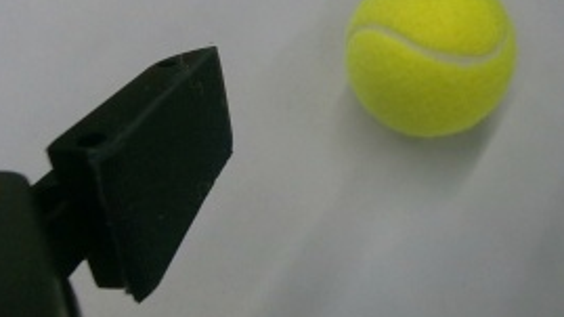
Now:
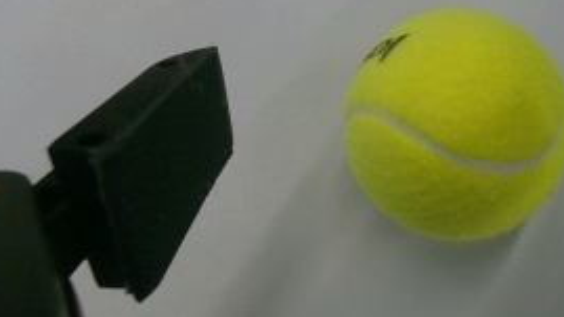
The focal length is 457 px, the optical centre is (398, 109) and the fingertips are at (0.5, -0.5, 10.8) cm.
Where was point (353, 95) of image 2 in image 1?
[353, 21]
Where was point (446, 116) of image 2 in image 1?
[420, 21]
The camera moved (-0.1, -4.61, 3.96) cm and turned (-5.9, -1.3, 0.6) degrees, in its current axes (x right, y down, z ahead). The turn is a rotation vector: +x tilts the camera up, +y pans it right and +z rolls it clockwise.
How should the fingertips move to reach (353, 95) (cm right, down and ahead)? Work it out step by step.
Same point in image 1: (353, 21)
Lens distortion: small
With the camera's turn undone = (353, 21) rotated by (5.9, 1.3, -0.6) degrees = (361, -28)
Shift in y = -28 - 95 = -123 px
Pixels from centre = -28 - 109 = -137 px
Depth = (focal length * move down - pixels from centre * move ahead) / shift = (457 * (-4.61) - (-137) * 3.96) / (-123) = (-2106.77 - (-542.52)) / (-123) = -1564.25 / (-123) = 12.7 cm
Right of the camera = (x - centre x) * depth / focal length = (353 - 398) * 12.7 / 457 = -1.3 cm
Down from the camera = (y - centre y) * depth / focal length = (95 - 109) * 12.7 / 457 = -0.4 cm
Offset = (right, down, depth) - fingertips = (-1.3, -0.4, 12.7) - (0.5, -0.5, 10.8) = (-1.8, 0.1, 1.9) cm
Between the fingers? no
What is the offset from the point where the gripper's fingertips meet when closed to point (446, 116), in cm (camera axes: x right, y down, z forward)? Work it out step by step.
Same point in image 1: (420, 21)
Lens distortion: small
With the camera's turn undone = (420, 21) rotated by (5.9, 1.3, -0.6) degrees = (430, -29)
Shift in y = -29 - 116 = -145 px
Pixels from centre = -29 - 109 = -138 px
Depth = (focal length * move down - pixels from centre * move ahead) / shift = (457 * (-4.61) - (-138) * 3.96) / (-145) = (-2106.77 - (-546.48)) / (-145) = -1560.29 / (-145) = 10.8 cm
Right of the camera = (x - centre x) * depth / focal length = (446 - 398) * 10.8 / 457 = 1.1 cm
Down from the camera = (y - centre y) * depth / focal length = (116 - 109) * 10.8 / 457 = 0.2 cm
Offset = (right, down, depth) - fingertips = (1.1, 0.2, 10.8) - (0.5, -0.5, 10.8) = (0.6, 0.7, 0.0) cm
Between the fingers? yes
